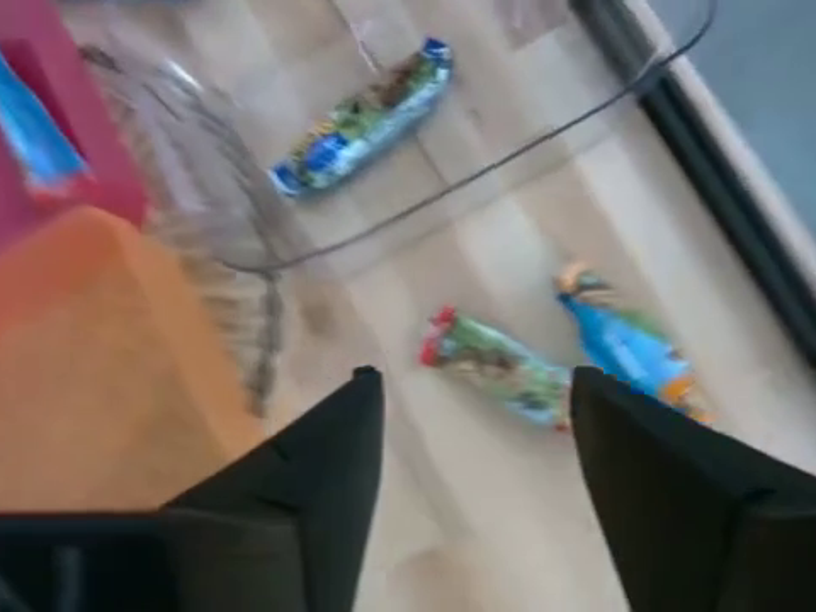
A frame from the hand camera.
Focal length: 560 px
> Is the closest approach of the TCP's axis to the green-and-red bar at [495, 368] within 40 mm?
No.
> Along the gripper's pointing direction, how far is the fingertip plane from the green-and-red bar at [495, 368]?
186 mm.
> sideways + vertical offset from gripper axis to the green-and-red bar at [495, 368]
22 mm right, 89 mm down.
